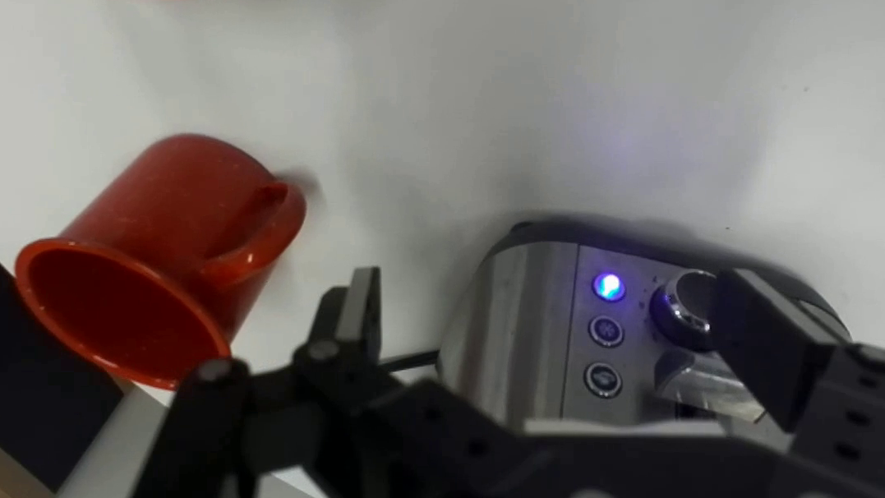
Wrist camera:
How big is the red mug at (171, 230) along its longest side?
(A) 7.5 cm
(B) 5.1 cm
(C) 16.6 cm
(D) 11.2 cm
D

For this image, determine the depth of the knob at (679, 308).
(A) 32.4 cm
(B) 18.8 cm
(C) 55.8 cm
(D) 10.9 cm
B

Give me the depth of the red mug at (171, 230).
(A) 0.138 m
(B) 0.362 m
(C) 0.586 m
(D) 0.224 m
D

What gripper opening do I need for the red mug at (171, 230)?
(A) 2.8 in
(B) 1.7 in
A

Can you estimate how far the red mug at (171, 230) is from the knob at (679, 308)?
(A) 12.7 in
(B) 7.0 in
B

